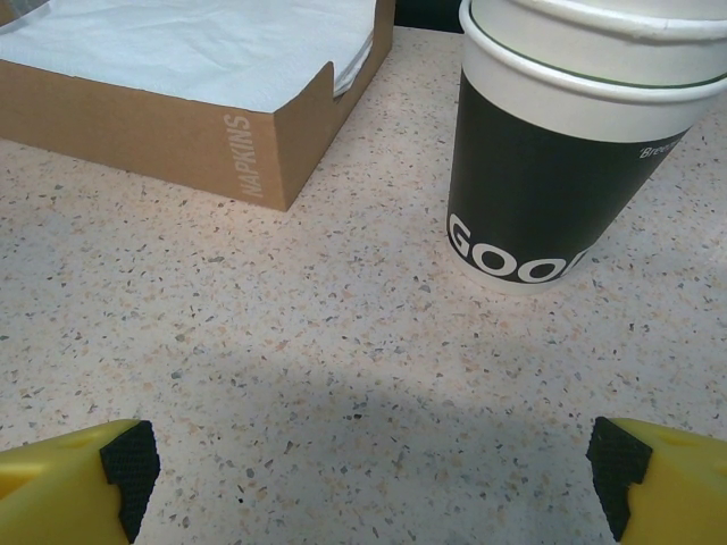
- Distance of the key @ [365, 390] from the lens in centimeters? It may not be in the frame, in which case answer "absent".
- absent
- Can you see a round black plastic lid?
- no
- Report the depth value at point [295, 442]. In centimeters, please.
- 16.3 cm
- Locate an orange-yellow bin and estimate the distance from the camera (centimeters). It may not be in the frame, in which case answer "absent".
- absent
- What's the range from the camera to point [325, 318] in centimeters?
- 19.7 cm
